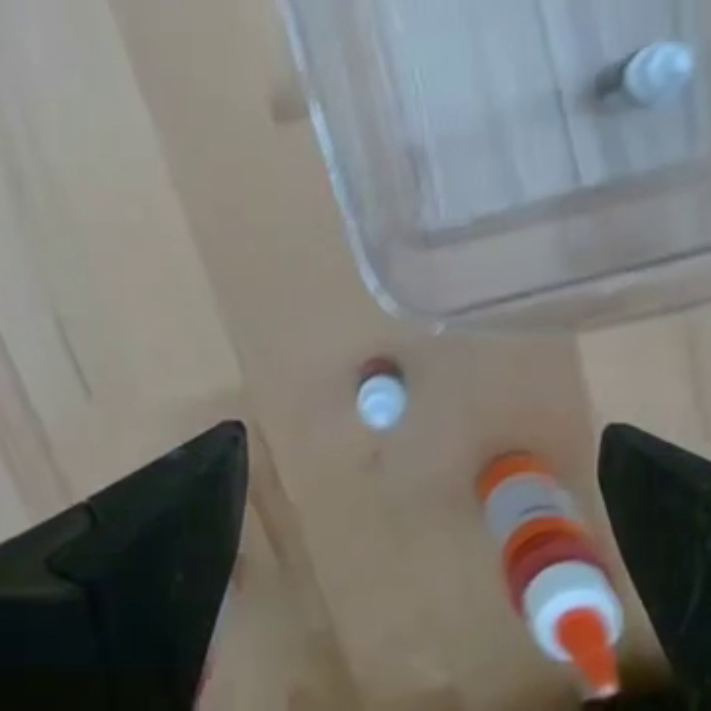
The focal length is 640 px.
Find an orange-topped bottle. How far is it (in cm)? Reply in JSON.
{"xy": [544, 559], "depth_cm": 20.8}
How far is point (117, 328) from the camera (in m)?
0.27
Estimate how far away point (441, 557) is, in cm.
29.3
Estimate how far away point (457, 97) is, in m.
0.24
